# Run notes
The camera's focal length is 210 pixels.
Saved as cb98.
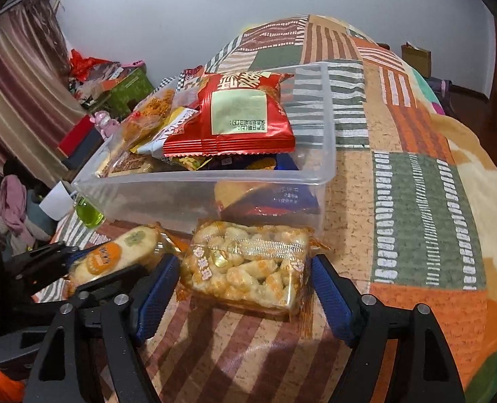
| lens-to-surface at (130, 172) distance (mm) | 168 |
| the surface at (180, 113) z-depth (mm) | 177 |
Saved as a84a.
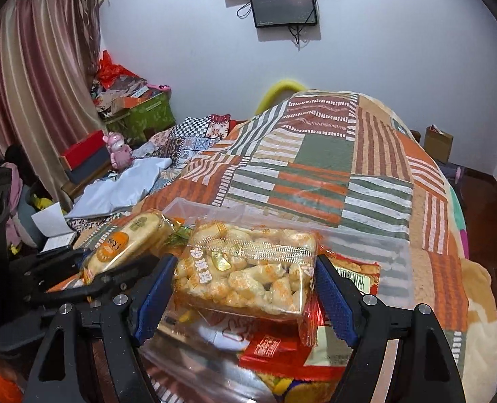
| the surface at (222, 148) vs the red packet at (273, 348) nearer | red packet at (273, 348) |
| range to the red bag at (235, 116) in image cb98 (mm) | 120 |
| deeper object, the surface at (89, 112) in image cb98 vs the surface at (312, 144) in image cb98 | surface at (89, 112) in image cb98 |
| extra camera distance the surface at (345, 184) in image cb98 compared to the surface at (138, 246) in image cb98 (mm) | 27 |
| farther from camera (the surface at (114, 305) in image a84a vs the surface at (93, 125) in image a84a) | surface at (93, 125) in image a84a |
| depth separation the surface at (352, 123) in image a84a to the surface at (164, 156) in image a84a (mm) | 548 |
